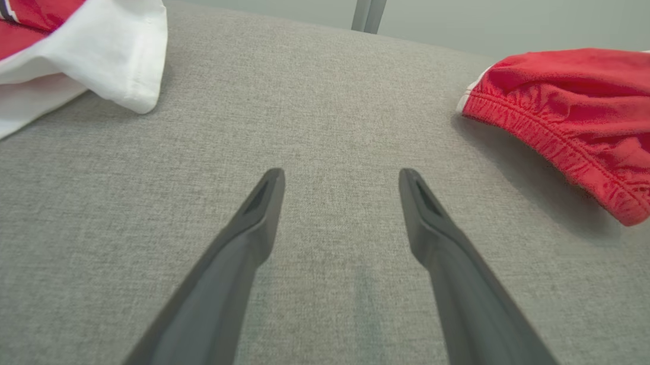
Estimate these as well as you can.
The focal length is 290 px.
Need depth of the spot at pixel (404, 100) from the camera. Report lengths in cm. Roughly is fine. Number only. 24
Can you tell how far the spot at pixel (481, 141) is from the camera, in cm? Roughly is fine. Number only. 22
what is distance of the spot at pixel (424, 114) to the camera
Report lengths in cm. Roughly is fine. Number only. 23
